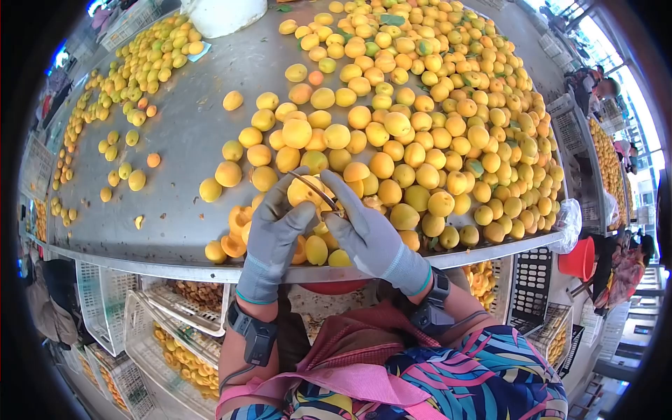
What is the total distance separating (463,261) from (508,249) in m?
0.148

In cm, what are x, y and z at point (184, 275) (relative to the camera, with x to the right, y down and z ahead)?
(-28.6, 10.3, 29.5)

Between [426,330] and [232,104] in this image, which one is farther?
[232,104]

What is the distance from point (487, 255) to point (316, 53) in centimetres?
58.2

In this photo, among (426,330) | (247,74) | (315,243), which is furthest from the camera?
(247,74)

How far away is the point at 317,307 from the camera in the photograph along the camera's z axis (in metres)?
0.746

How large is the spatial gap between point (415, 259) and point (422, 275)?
23 mm

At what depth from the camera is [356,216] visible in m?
0.242

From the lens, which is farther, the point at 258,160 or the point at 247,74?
the point at 247,74

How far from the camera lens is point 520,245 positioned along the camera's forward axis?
1.251 ft

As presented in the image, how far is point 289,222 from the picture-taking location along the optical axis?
0.239 metres

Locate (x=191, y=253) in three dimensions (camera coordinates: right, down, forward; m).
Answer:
(-0.308, 0.071, 0.347)

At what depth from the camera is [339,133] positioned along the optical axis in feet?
1.104

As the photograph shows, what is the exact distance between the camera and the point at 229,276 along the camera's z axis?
31.0cm

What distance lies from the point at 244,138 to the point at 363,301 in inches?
26.28

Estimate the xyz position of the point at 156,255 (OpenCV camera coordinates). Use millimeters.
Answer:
(-418, 85, 335)

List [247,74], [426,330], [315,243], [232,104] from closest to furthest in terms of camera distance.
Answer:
1. [426,330]
2. [315,243]
3. [232,104]
4. [247,74]

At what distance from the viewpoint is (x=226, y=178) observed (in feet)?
1.094

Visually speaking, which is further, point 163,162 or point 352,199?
point 163,162

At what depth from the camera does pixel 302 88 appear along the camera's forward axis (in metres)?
0.365

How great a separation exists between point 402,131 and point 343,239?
23.6cm

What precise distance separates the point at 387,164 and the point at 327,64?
10.62 inches

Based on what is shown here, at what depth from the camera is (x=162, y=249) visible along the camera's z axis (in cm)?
33.8
